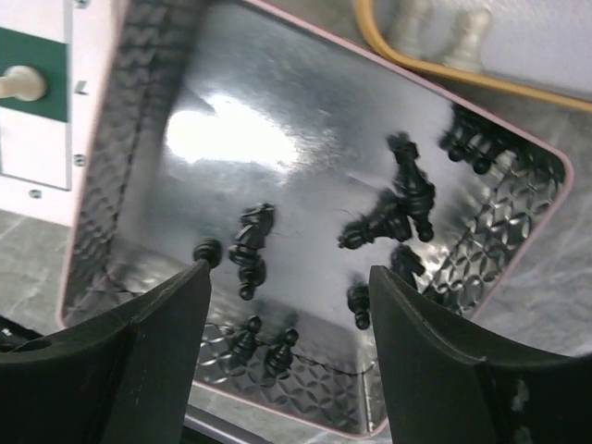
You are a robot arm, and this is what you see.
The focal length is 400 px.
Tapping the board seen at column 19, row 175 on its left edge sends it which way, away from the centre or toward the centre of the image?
Toward the centre
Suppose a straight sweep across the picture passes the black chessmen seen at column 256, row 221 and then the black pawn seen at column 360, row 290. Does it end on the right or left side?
Right
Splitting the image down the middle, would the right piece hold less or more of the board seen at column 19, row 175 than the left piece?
Less
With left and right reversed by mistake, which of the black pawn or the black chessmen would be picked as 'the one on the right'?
The black chessmen
